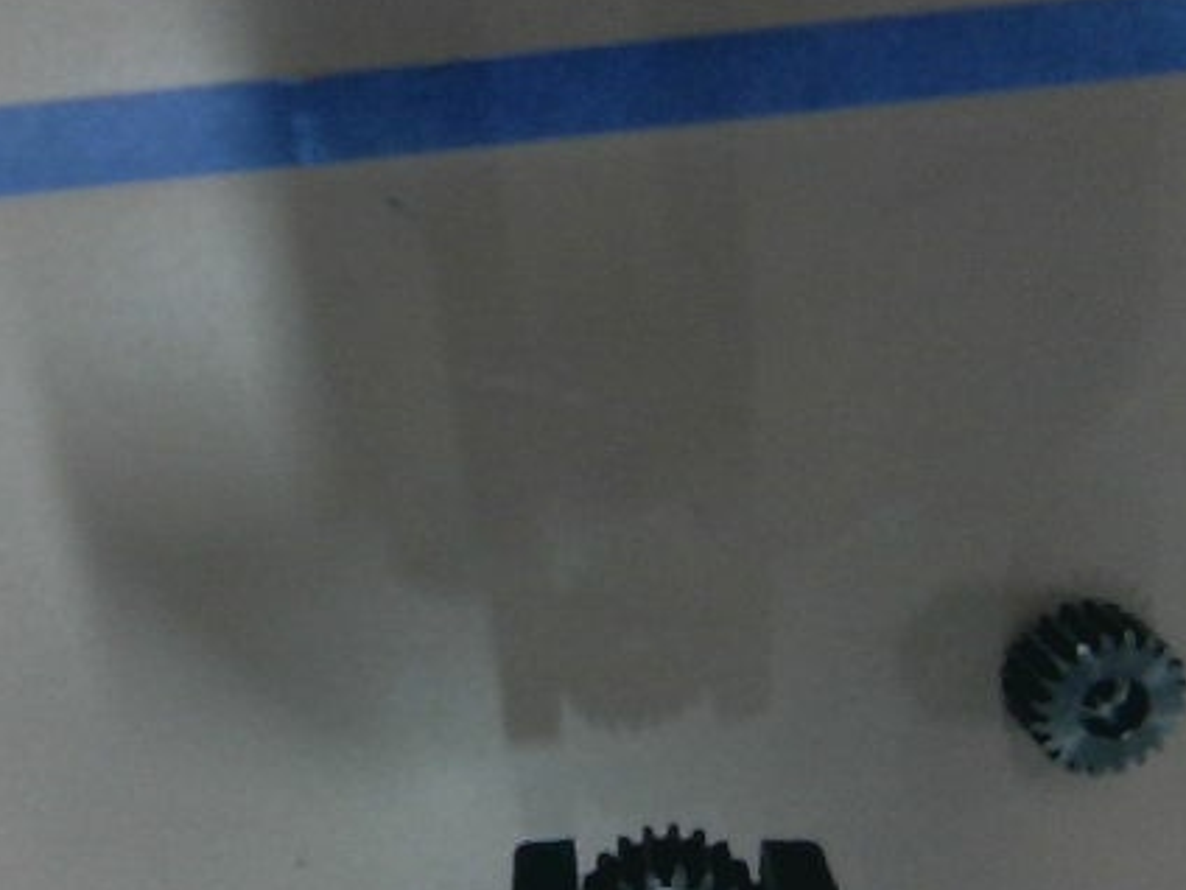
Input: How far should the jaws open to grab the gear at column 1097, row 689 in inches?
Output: 0.8
